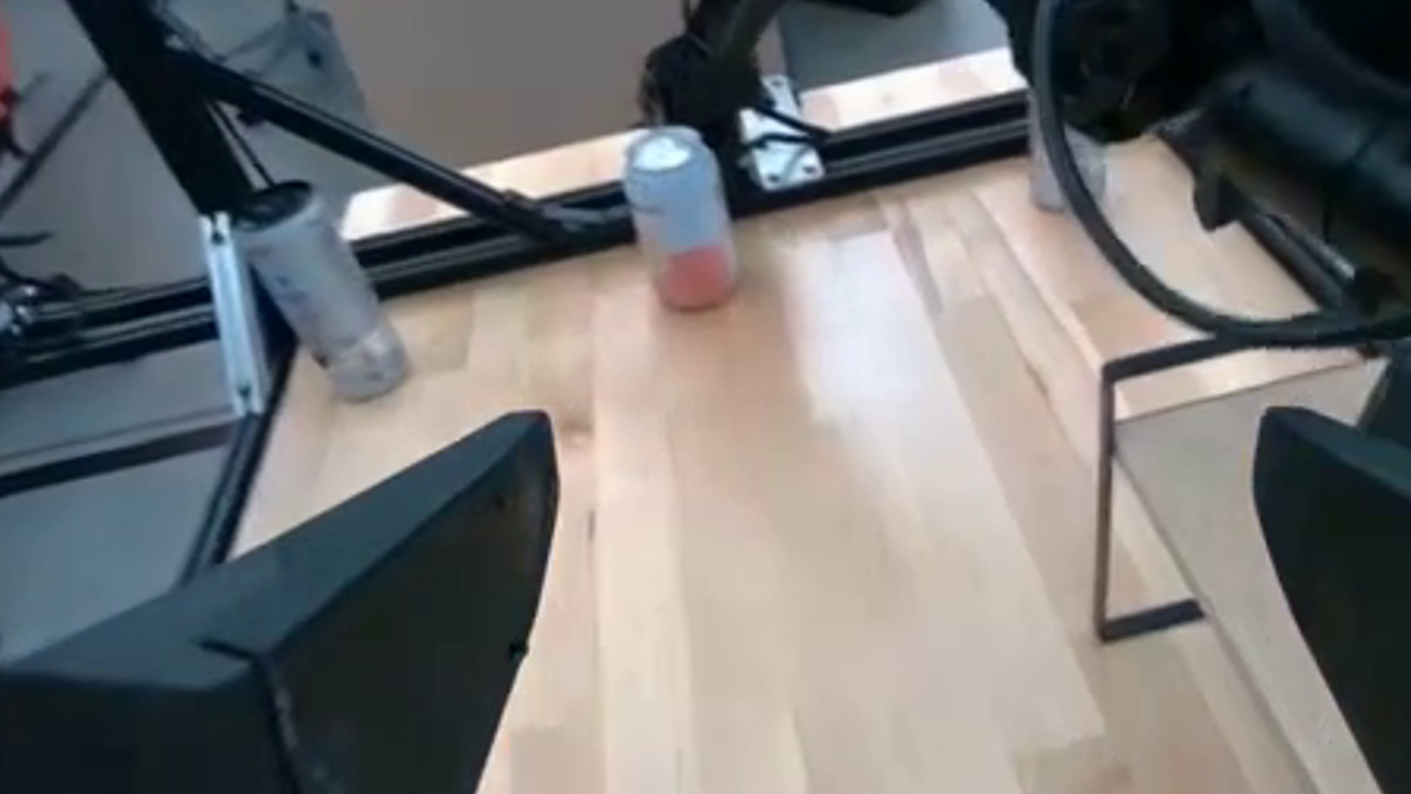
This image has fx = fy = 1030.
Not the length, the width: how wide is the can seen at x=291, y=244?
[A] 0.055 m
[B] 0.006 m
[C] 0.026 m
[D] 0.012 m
A

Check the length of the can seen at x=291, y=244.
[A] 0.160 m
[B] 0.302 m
A

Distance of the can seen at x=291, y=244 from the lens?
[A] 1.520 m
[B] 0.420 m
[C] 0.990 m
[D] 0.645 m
D

